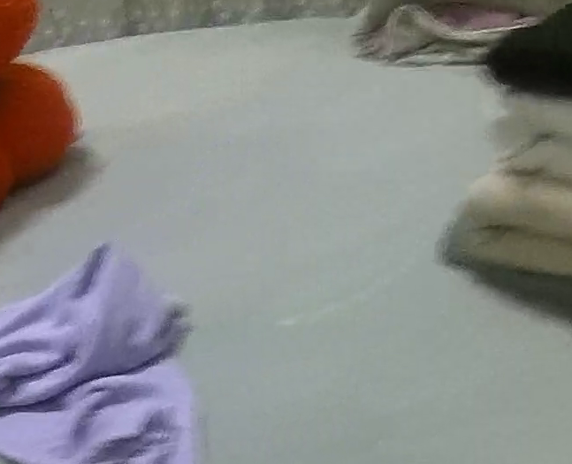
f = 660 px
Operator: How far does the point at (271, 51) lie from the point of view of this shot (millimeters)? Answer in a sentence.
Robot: Its depth is about 1074 mm.
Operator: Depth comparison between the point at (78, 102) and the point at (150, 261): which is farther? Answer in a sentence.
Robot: The point at (78, 102) is farther.
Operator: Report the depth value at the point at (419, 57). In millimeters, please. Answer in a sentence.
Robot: The point at (419, 57) sits about 921 mm away.
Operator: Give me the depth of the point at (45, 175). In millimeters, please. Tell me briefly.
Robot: 611 mm from the camera.
